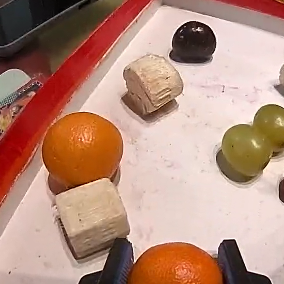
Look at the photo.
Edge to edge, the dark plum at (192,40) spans 2.9 cm.
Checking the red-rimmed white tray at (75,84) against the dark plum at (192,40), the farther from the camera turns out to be the dark plum.
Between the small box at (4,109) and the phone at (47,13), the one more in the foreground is the small box.
